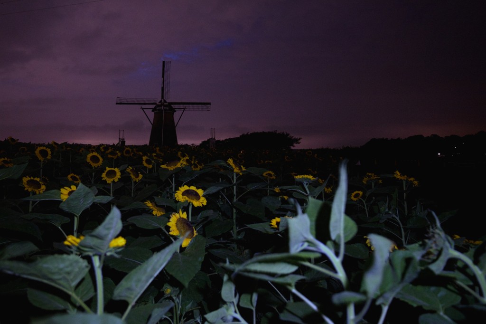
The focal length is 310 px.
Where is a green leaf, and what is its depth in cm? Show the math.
Location: (339, 205)
Edge pixels: (335, 240), (344, 162)
Size in pixels = √((344 − 335)² + (240 − 162)²) = 79 px
Actual size ≈ 17.2 cm
Depth = focal length × actual size ÷ size in pixels = 310 × 17.2 ÷ 79 = 67.5 cm
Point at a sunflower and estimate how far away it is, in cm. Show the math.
Location: (182, 227)
Edge pixels: (173, 213), (190, 241)
Size in pixels = √((190 − 173)² + (241 − 213)²) = 33 px
Actual size ≈ 15.4 cm
Depth = focal length × actual size ÷ size in pixels = 310 × 15.4 ÷ 33 = 144.7 cm
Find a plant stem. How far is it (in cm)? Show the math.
Location: (233, 205)
Edge pixels: (234, 172), (235, 239)
Size in pixels = √((235 − 234)² + (239 − 172)²) = 67 px
Actual size ≈ 43.8 cm
Depth = focal length × actual size ÷ size in pixels = 310 × 43.8 ÷ 67 = 202.7 cm
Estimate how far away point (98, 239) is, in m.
0.732
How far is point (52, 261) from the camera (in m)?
0.715
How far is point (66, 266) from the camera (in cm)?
72.4
